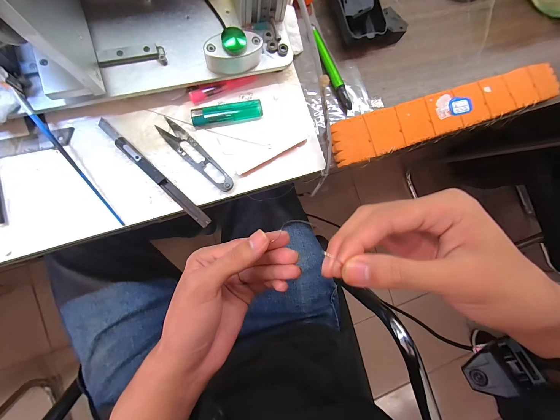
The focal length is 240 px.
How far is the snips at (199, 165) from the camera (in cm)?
26.4
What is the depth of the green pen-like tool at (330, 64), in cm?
29.8
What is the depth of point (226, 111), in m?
0.267
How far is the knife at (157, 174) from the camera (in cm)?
25.6
